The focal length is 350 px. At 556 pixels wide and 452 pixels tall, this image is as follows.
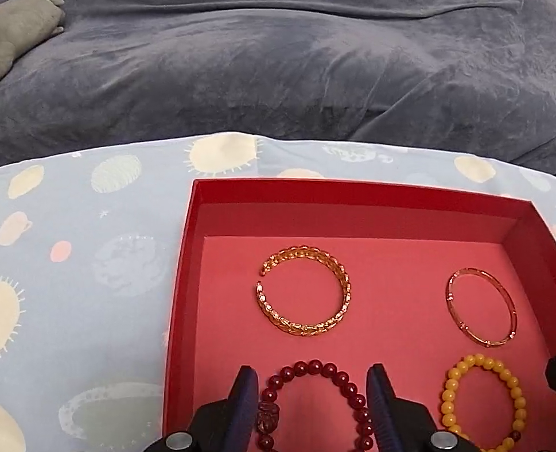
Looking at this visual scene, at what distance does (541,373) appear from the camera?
0.17 m

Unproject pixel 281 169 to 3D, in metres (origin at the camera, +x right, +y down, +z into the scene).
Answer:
(0.002, -0.045, 0.281)

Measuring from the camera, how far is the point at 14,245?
0.733 feet

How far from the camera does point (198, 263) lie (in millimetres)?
207

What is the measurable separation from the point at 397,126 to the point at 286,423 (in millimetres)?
704

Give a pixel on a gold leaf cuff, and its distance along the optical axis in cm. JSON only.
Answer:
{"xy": [304, 296], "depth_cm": 20.6}

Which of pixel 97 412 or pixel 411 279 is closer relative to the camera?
pixel 97 412

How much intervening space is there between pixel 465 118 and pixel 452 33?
39.1 centimetres

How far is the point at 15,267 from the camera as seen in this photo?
0.21 m

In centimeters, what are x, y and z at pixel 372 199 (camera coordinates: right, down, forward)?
(5.9, -1.8, 21.8)

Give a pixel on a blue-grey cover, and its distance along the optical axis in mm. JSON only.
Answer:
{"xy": [282, 23], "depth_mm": 746}

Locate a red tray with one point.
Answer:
[190,276]

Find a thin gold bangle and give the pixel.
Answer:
[481, 306]

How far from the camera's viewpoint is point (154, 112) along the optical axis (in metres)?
0.66

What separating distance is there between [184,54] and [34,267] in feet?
1.85

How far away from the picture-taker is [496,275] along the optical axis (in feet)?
0.74

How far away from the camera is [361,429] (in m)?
0.15

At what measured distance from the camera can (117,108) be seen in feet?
2.10

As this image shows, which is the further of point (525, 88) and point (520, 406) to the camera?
point (525, 88)

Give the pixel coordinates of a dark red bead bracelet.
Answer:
[317, 422]

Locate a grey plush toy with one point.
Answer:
(0, 32)

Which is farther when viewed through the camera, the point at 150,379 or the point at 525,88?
the point at 525,88

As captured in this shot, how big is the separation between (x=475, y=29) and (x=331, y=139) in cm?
66.2
